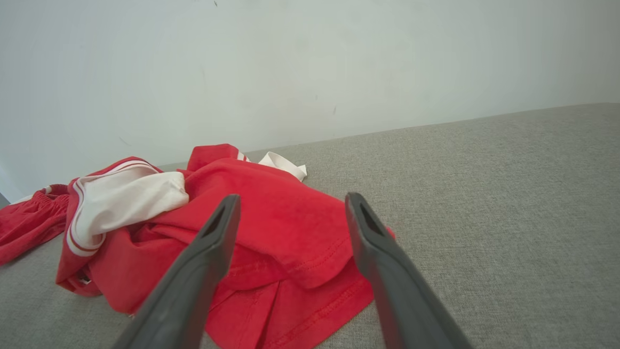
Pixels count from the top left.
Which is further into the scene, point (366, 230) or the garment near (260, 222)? the garment near (260, 222)
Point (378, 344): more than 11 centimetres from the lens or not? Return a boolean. true
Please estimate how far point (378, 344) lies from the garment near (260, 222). approx. 11.0 centimetres
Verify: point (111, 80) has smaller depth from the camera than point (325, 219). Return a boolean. false
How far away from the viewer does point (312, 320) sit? approx. 17.1 centimetres
